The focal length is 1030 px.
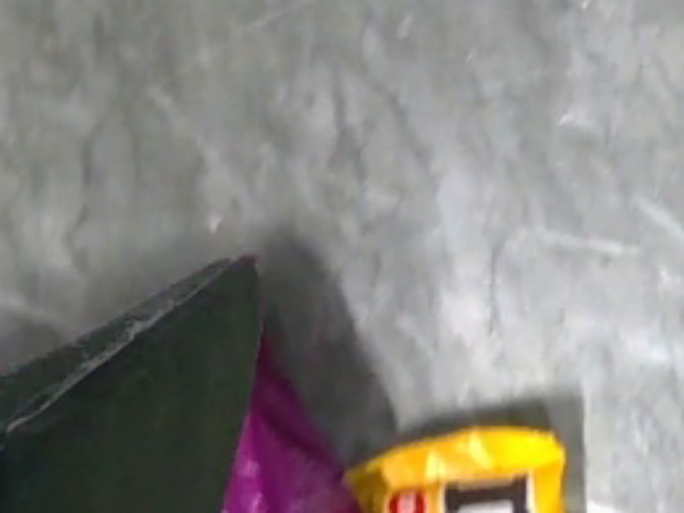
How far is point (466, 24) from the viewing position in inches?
11.24

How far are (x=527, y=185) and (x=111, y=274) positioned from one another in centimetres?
14.3

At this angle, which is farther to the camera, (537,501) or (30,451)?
(537,501)

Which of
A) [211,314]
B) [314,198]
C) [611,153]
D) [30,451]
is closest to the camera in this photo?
[30,451]

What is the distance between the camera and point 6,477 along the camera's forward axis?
0.293 ft

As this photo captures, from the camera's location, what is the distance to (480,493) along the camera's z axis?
29.1 cm

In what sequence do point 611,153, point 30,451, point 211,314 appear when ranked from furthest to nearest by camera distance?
point 611,153
point 211,314
point 30,451

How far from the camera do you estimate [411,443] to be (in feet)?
1.036

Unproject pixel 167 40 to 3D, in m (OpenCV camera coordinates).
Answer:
(-0.053, -0.067, 0.328)

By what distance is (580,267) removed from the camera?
0.284 meters

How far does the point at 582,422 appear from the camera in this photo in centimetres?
29.2

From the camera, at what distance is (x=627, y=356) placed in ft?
0.927

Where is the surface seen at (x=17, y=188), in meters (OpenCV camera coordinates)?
(-0.105, -0.023, 0.361)

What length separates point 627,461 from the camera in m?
0.288

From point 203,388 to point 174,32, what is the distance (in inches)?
8.30

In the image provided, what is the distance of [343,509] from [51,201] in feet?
0.460

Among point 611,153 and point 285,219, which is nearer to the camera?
point 611,153

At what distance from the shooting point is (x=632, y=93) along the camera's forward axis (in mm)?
269

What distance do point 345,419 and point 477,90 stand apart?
109mm

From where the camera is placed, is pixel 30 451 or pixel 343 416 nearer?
pixel 30 451

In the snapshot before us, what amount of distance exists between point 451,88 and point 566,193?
0.045 meters

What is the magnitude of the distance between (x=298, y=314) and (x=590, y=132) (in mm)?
107

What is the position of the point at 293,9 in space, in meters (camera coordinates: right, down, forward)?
(-0.014, -0.073, 0.308)
